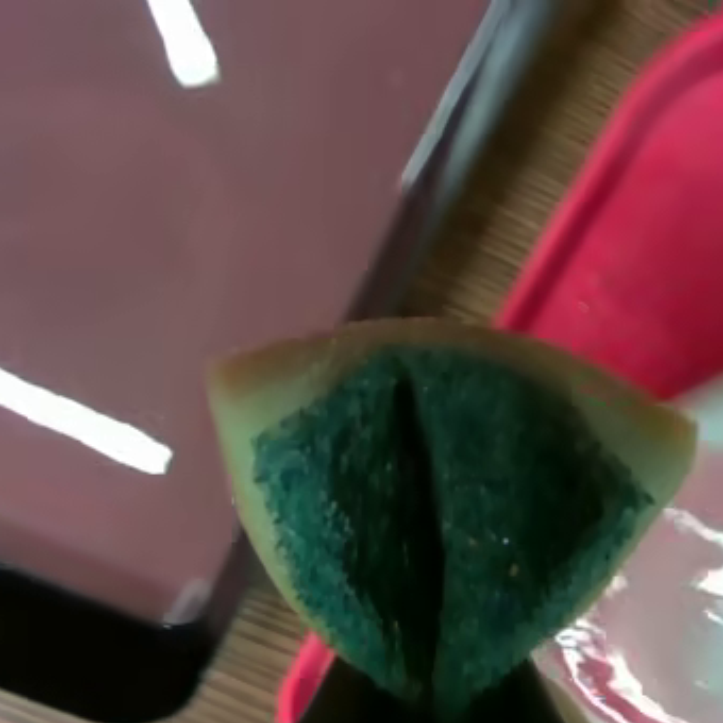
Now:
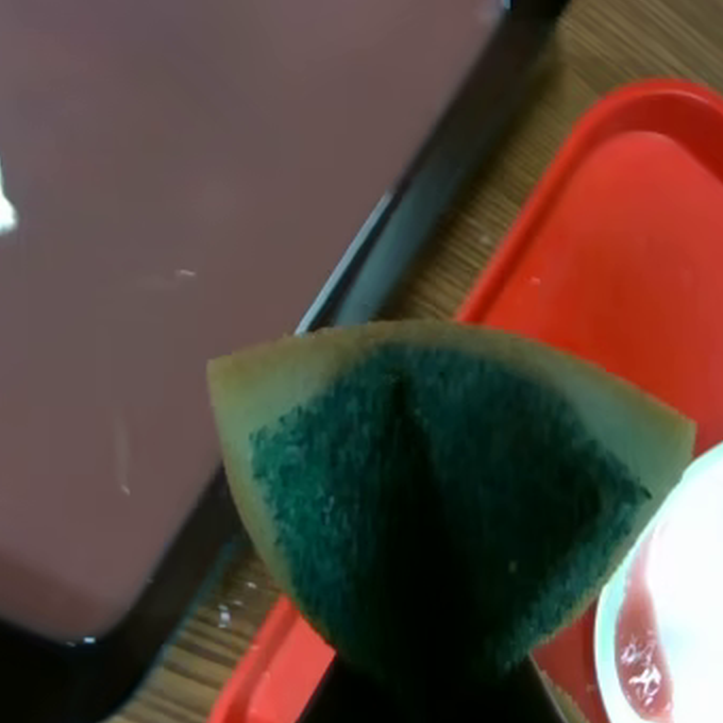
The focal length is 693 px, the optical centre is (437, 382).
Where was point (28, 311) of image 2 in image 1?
[77, 356]
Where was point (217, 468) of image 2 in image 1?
hidden
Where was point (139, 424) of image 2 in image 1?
[190, 450]
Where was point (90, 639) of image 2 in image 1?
[178, 621]
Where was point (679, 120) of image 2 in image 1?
out of view
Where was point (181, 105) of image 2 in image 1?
[173, 133]
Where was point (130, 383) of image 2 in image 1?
[176, 415]
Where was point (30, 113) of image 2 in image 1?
[36, 168]
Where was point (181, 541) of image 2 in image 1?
[242, 549]
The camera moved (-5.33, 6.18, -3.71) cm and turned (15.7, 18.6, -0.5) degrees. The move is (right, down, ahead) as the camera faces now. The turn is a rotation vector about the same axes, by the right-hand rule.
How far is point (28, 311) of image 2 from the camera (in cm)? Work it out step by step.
Match in image 1: (77, 356)
Lens distortion: small
With the camera's turn undone = (77, 356) rotated by (-15.7, -18.6, 0.5) degrees = (-303, 566)
Shift in x = -303 - 28 = -331 px
Pixels from centre = -303 - 437 = -740 px
Depth = (focal length · move right - pixels from centre · move ahead) / shift = (693 · (-5.33) - (-740) · (-3.71)) / (-331) = (-3693.69 - 2745.4) / (-331) = -6439.09 / (-331) = 19.5 cm
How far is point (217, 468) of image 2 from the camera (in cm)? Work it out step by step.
Match in image 1: hidden, so can't triangulate
Depth ≈ 21.4 cm
